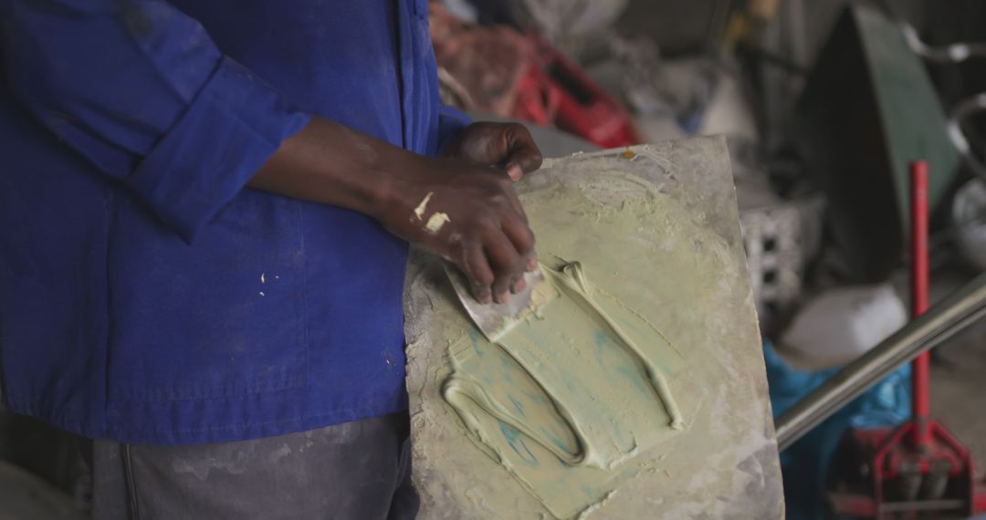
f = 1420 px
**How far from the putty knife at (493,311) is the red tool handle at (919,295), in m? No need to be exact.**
About 1.23 m.

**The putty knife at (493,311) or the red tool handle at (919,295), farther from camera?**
The red tool handle is more distant.

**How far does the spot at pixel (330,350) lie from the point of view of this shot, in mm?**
Close to 1394 mm.

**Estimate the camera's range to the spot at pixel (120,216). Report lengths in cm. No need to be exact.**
135 cm or so.

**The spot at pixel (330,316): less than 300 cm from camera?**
Yep

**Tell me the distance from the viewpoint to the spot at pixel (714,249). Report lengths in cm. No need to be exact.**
Around 151 cm.

